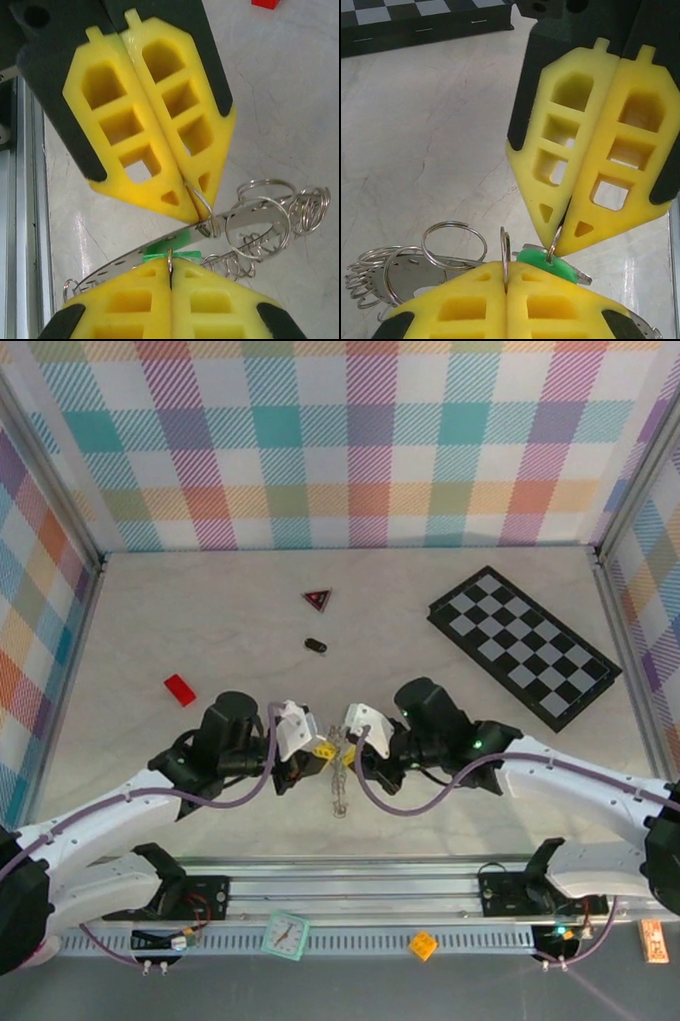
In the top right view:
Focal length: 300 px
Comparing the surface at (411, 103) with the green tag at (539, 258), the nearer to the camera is the green tag at (539, 258).
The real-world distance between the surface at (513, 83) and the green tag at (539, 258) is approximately 31cm.
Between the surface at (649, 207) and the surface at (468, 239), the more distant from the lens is the surface at (468, 239).
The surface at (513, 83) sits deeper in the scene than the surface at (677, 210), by 10cm.
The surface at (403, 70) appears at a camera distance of 38cm.
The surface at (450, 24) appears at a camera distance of 41cm.
